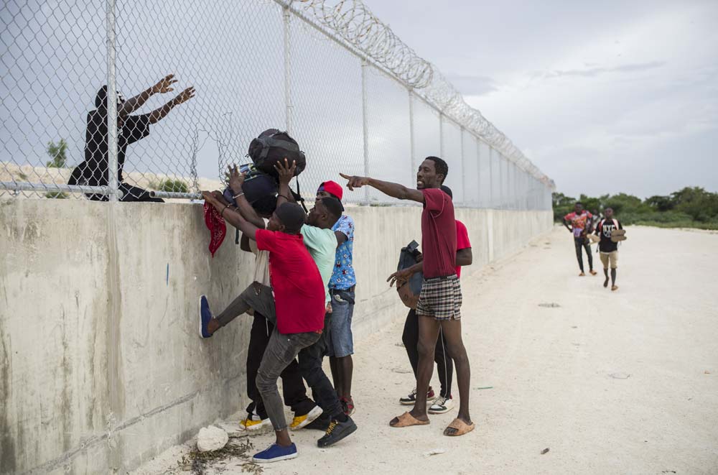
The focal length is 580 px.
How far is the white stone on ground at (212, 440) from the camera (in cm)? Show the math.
Edges: (195, 438), (228, 438)
Real size ≈ 21.1 cm
Apparent size = 228 - 195 = 33 px
Depth = focal length × real size / apparent size = 580 × 21.1 / 33 = 370.8 cm
